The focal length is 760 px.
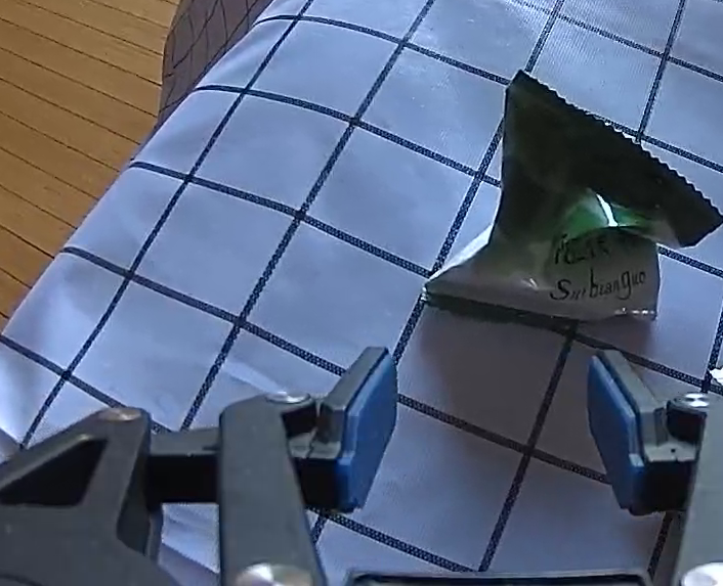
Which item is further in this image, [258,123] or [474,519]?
[258,123]

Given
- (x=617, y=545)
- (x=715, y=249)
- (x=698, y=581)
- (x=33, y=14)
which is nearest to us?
(x=698, y=581)

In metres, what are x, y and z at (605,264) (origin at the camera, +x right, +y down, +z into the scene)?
(0.062, -0.007, 0.189)

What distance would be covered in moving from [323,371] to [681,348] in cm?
9.8

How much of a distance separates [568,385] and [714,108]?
10.8 cm

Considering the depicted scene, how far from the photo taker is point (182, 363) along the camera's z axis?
20.2 centimetres

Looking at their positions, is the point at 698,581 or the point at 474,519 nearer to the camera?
the point at 698,581

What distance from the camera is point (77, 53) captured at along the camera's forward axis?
1.030 m

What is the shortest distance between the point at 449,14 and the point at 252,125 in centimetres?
7.7

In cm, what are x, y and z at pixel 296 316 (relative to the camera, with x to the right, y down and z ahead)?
(-1.8, 0.6, 20.6)

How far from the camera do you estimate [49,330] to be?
0.215m

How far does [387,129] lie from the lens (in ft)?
0.747

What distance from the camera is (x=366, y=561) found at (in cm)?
18.2

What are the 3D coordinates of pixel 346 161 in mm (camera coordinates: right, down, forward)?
(-5, -39, 224)

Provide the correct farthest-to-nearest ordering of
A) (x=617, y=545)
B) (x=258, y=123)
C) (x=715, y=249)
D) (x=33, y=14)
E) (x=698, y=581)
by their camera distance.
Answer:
(x=33, y=14) → (x=258, y=123) → (x=715, y=249) → (x=617, y=545) → (x=698, y=581)

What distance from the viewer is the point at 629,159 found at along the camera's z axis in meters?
0.185

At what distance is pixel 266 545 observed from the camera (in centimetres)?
7.3

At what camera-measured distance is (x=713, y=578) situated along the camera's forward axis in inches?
2.39

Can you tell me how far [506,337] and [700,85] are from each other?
0.113m

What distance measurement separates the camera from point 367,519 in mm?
186

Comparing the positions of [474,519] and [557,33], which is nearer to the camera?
[474,519]

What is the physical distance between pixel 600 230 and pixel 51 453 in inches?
5.49

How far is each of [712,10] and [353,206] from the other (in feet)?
0.488
